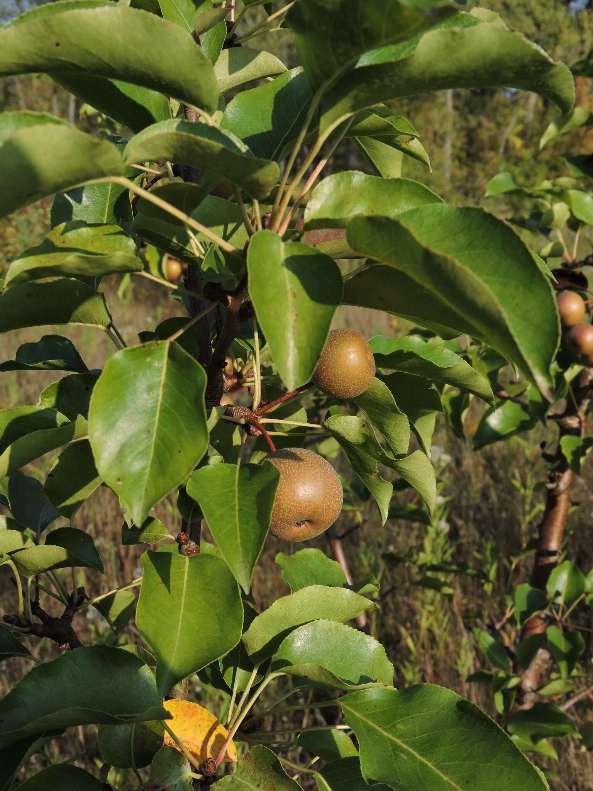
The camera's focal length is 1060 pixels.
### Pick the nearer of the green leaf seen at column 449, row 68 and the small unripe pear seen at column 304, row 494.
Of the two, the green leaf seen at column 449, row 68 and the small unripe pear seen at column 304, row 494, the one nearest the camera is the green leaf.

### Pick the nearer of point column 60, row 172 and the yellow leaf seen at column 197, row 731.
Of the two, point column 60, row 172 and the yellow leaf seen at column 197, row 731, the one nearest the camera is point column 60, row 172.

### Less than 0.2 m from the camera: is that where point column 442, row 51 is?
No.

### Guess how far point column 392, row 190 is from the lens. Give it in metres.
The z-distance from the camera to point column 392, row 190 is 0.33 m.

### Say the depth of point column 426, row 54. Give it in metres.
The range from the camera to point column 426, row 54 is 0.30 m.

